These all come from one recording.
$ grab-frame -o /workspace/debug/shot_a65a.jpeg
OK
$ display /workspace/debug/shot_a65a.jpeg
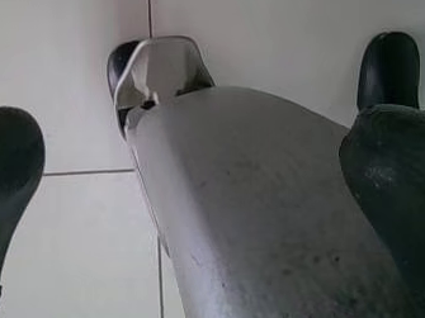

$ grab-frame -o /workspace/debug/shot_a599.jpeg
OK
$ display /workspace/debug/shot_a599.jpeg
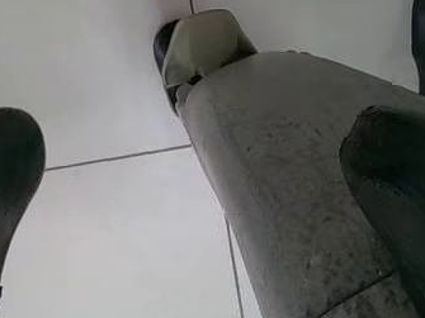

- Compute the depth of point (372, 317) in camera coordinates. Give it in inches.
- Looks like 4 inches.
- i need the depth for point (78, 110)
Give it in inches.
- Maybe 24 inches.
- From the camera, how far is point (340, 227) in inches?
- It's 5 inches away.
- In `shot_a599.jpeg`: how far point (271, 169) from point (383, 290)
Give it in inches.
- Close to 2 inches.
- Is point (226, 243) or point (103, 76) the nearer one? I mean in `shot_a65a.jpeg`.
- Looks like point (226, 243).
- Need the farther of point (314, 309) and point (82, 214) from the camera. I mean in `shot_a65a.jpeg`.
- Point (82, 214), by depth.
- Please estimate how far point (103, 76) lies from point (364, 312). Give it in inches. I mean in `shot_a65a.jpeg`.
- I'd say 20 inches.
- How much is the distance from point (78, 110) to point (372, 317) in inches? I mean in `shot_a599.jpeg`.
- Close to 22 inches.
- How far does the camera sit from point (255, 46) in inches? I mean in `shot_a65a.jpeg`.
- Roughly 23 inches.
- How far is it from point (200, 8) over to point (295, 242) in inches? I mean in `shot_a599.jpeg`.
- About 20 inches apart.
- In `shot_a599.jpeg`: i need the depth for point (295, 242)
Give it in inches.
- Its depth is about 5 inches.
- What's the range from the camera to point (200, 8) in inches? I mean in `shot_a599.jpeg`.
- 23 inches.
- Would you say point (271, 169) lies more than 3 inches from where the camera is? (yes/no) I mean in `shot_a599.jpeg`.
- yes
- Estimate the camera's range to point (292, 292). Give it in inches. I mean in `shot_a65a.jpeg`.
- Point (292, 292) sits about 4 inches away.
